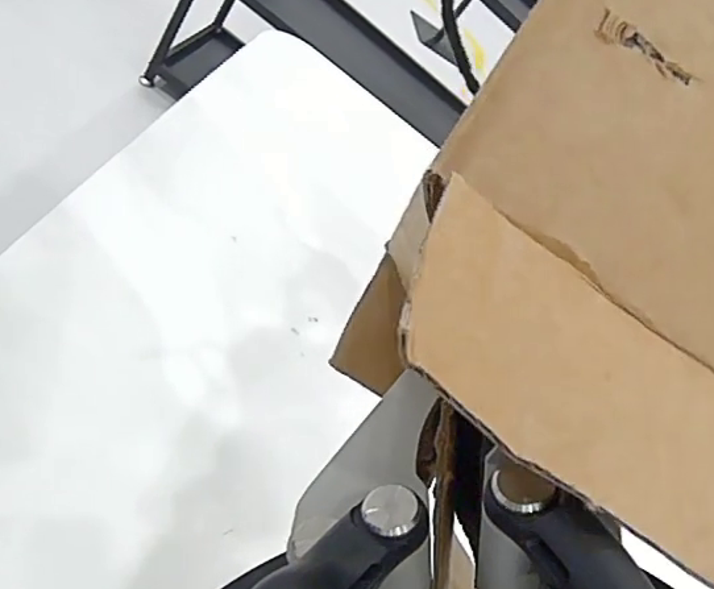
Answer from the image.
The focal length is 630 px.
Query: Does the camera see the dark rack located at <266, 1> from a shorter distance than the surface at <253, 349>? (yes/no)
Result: No
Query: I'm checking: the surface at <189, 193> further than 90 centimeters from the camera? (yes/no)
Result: No
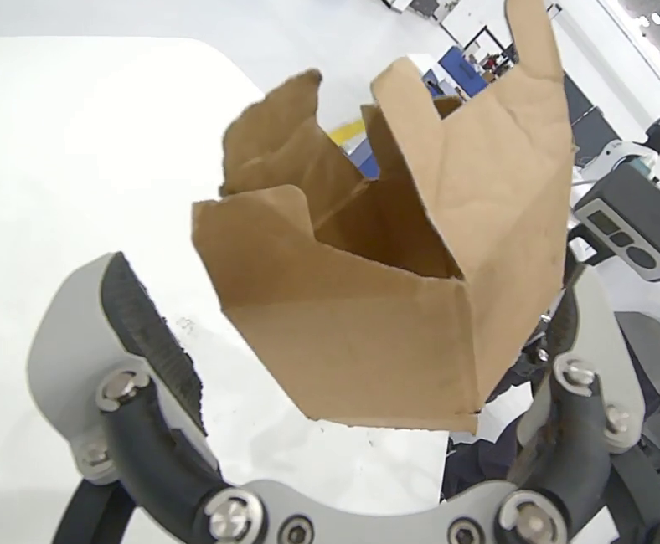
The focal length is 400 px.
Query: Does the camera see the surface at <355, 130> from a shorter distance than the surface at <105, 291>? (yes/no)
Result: No
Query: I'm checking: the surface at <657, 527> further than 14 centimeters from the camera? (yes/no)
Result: No
